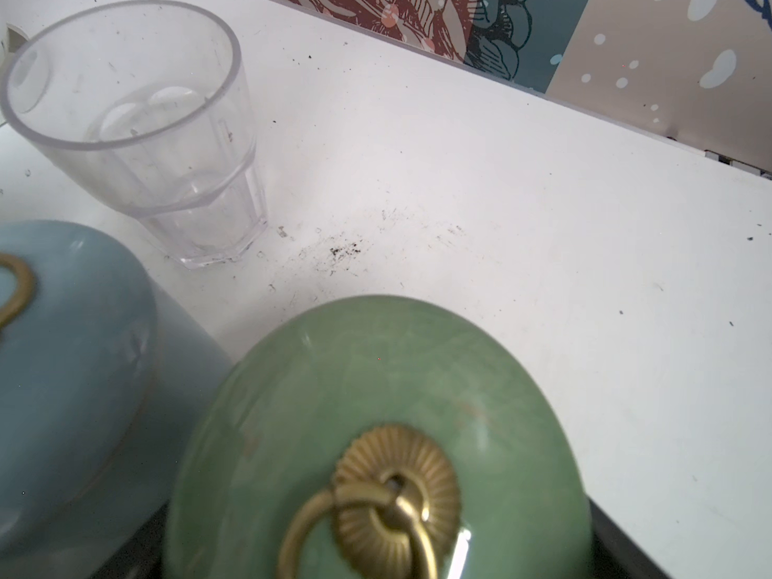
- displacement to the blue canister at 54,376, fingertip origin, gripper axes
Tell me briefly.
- The blue canister at 54,376 is 7.2 cm left, 3.4 cm up and 0.2 cm back.
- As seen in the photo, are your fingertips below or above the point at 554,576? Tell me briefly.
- The fingertips appear above the point at 554,576 in the photo.
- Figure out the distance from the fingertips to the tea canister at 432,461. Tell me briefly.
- That's about 4.2 cm.
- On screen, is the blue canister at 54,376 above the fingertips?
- Yes.
